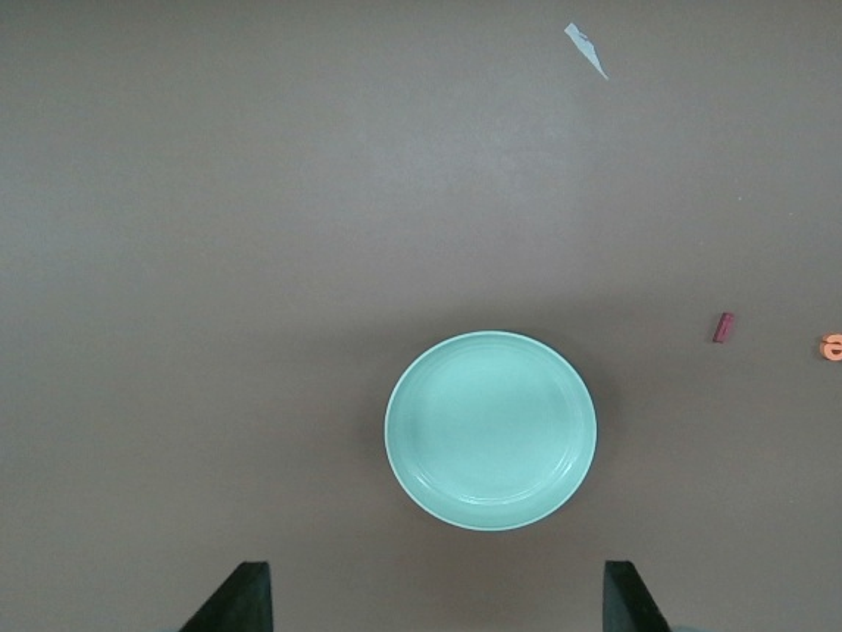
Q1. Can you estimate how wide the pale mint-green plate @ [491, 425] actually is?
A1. 7.7 inches

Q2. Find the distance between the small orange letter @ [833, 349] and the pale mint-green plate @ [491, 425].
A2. 13.0 inches

